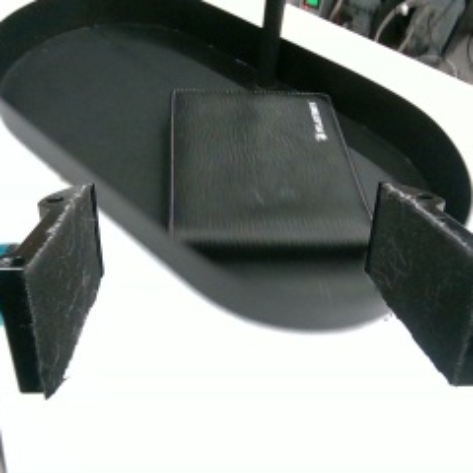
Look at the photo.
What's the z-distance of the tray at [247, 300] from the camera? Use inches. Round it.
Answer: Roughly 7 inches.
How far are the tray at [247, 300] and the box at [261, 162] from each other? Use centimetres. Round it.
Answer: It's about 8 centimetres.
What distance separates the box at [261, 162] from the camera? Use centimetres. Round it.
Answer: It's roughly 22 centimetres from the lens.
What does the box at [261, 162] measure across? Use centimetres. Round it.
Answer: Approximately 9 centimetres.
